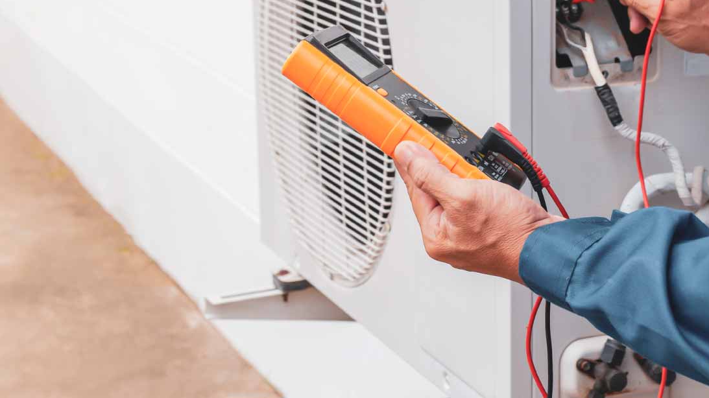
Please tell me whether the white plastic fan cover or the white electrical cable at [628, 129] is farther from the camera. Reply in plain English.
Of the two, the white plastic fan cover and the white electrical cable at [628, 129], the farther is the white plastic fan cover.
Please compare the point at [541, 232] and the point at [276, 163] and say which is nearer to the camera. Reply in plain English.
Of the point at [541, 232] and the point at [276, 163], the shallower in depth is the point at [541, 232].
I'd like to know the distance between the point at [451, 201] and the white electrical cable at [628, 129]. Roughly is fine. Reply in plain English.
From the point at [451, 201] to the white electrical cable at [628, 129] it is 0.2 metres.
